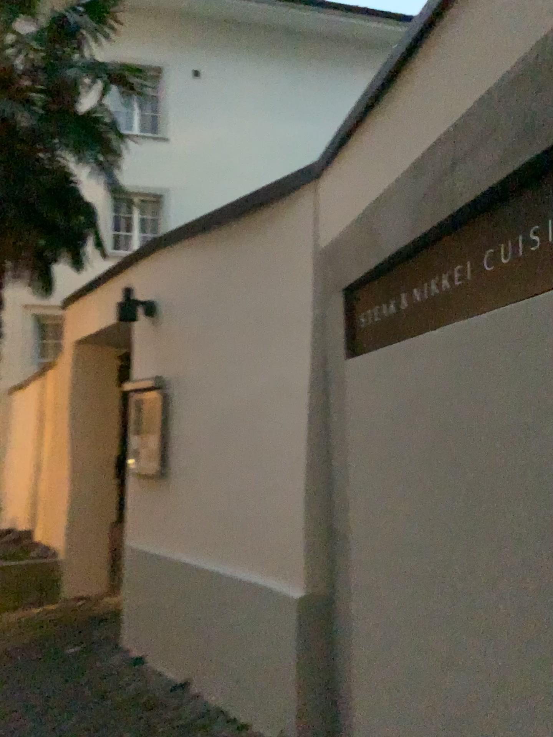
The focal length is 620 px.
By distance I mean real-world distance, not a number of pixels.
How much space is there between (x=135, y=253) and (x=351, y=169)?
2.08 m

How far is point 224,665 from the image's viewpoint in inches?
114

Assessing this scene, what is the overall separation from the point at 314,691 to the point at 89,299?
342cm

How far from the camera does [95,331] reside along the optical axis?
193 inches

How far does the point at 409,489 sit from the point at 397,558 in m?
0.24

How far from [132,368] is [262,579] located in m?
1.70

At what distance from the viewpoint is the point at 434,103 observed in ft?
5.68

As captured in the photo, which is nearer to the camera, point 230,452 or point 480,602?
point 480,602

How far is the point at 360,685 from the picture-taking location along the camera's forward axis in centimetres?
220

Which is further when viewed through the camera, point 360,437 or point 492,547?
point 360,437

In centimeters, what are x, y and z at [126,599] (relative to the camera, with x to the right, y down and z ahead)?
(-91, 146, 377)

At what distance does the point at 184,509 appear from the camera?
11.0ft

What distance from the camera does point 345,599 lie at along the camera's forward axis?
2.37 m

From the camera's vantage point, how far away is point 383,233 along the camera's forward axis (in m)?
2.10

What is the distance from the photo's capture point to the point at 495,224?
153 centimetres

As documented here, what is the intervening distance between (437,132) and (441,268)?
373mm

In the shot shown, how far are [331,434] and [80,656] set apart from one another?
2.28m

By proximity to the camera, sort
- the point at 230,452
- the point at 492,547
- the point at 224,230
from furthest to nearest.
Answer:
1. the point at 224,230
2. the point at 230,452
3. the point at 492,547

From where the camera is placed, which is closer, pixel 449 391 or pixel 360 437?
pixel 449 391

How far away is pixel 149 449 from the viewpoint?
12.0 ft

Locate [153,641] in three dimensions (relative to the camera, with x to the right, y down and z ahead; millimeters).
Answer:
(-689, 1583, 3469)

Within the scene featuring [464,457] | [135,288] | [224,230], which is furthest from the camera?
[135,288]

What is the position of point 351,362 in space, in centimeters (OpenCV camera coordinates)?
(29, 1, 236)
